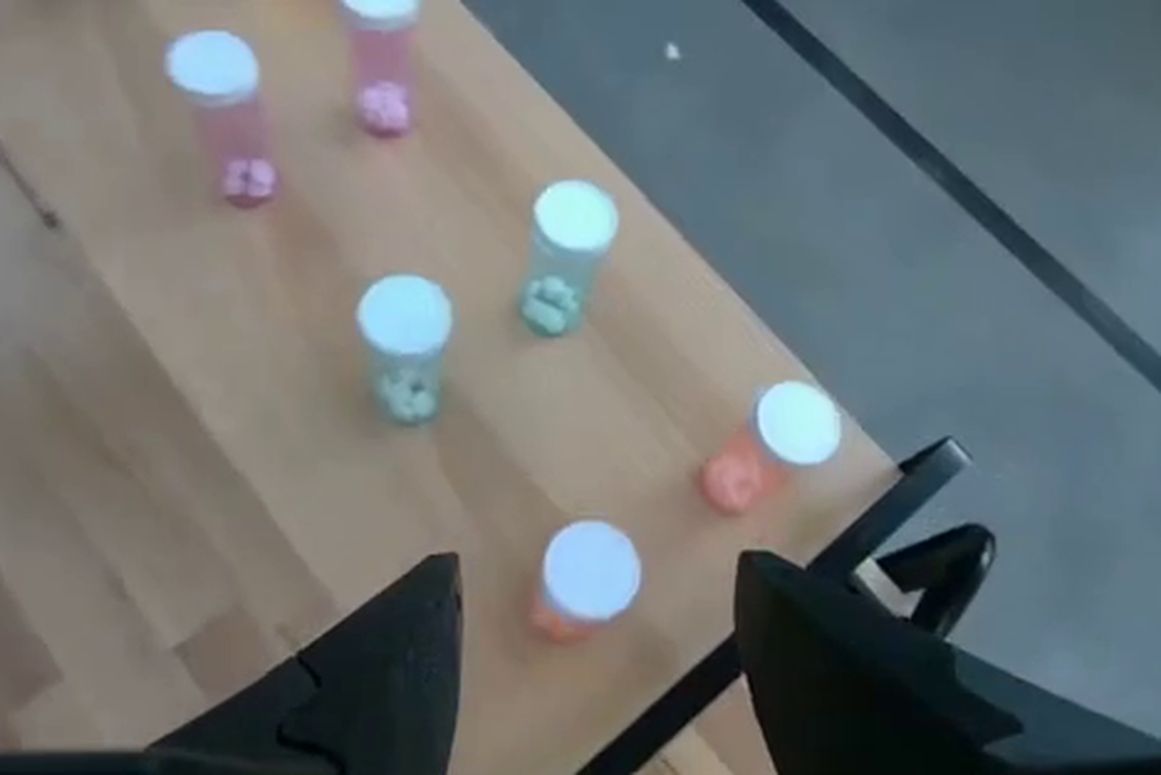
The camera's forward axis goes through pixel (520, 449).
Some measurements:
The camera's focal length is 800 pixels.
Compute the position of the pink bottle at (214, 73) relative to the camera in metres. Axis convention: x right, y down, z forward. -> (-0.104, -0.120, 0.257)
